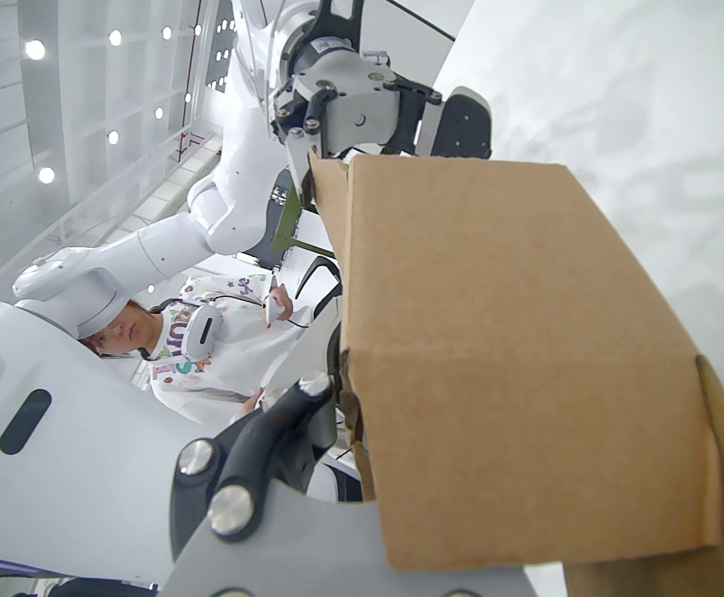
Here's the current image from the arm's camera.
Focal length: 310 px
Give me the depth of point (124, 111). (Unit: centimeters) 485.4 cm.
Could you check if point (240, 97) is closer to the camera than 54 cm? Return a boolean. True
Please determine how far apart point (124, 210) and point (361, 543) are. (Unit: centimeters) 739.5 cm.
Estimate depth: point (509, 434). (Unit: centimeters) 5.9 cm.
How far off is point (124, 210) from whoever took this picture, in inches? 223.9 in.
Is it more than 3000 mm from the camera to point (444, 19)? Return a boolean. False
